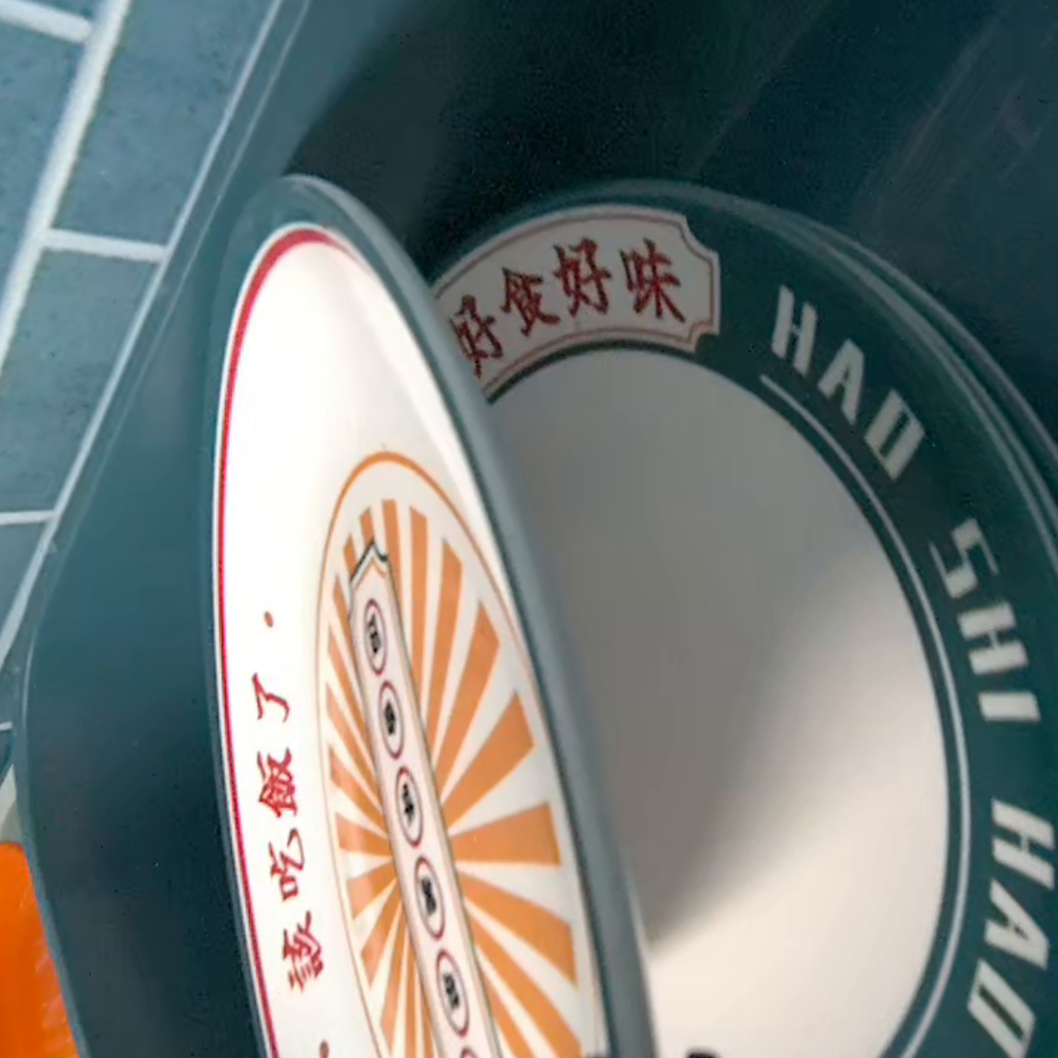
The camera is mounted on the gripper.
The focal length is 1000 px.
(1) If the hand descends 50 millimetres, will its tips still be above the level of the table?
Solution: Yes
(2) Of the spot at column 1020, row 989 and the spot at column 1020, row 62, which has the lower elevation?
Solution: The spot at column 1020, row 62 is lower.
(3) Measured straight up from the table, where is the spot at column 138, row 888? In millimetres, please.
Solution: It's 51 millimetres up.
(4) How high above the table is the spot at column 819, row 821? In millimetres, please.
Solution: Its height is 24 millimetres.
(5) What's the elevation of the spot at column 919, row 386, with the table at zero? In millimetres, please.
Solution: It's 29 millimetres up.
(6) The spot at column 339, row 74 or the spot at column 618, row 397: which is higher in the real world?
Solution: It's the spot at column 339, row 74.
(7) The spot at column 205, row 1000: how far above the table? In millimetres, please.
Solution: It's 44 millimetres up.
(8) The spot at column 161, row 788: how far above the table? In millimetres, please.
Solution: Its height is 43 millimetres.
